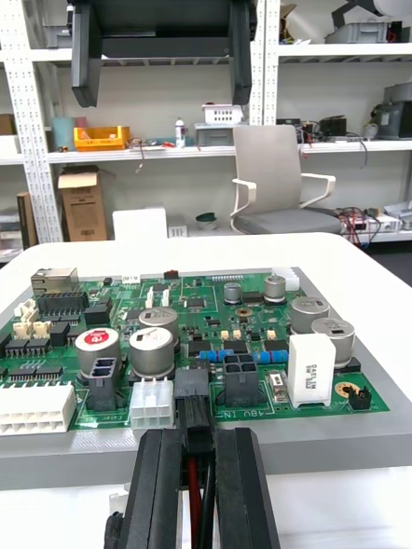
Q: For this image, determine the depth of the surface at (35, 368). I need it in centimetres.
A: 16.3
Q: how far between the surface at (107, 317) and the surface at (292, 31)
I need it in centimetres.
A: 307.5
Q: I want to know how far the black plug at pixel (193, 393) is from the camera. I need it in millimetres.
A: 128
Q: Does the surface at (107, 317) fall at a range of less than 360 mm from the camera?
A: Yes.
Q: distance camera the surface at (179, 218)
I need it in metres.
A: 2.857
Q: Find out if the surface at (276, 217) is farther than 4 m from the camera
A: No.
